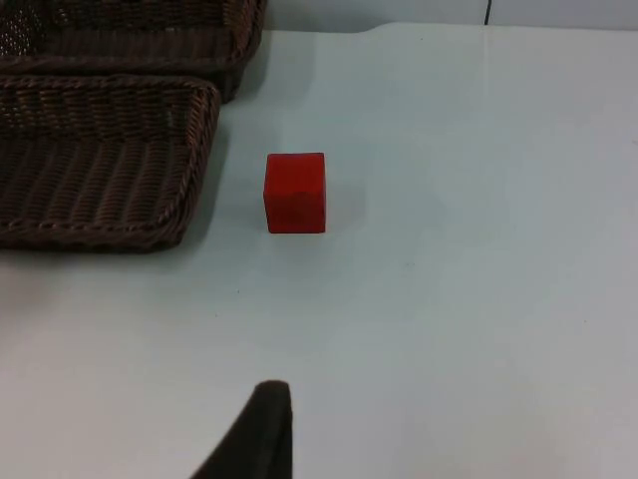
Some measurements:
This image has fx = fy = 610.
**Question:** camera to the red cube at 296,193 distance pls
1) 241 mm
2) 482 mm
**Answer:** 2) 482 mm

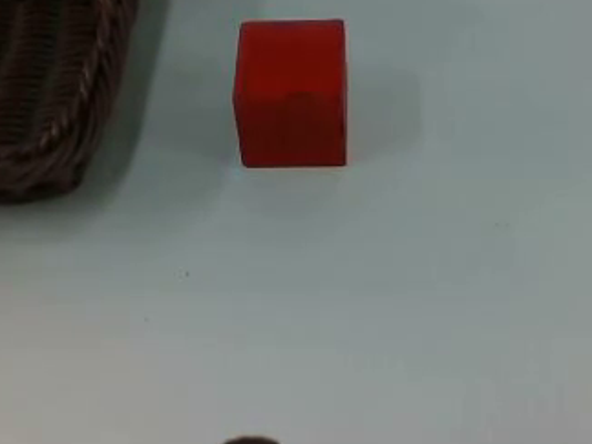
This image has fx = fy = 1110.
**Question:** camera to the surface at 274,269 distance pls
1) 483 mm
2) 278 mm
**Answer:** 1) 483 mm

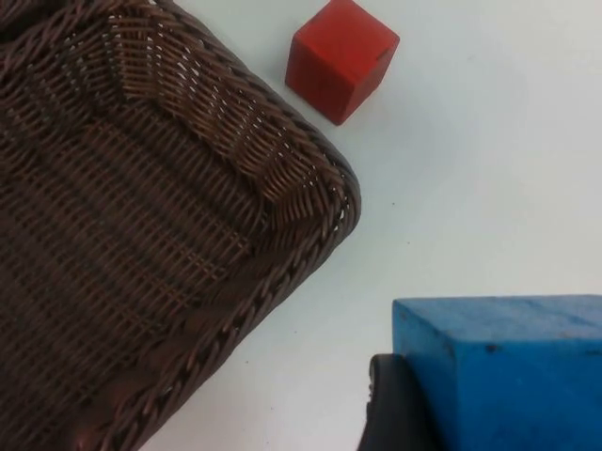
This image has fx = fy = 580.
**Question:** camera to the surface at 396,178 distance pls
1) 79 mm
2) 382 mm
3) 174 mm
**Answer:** 2) 382 mm

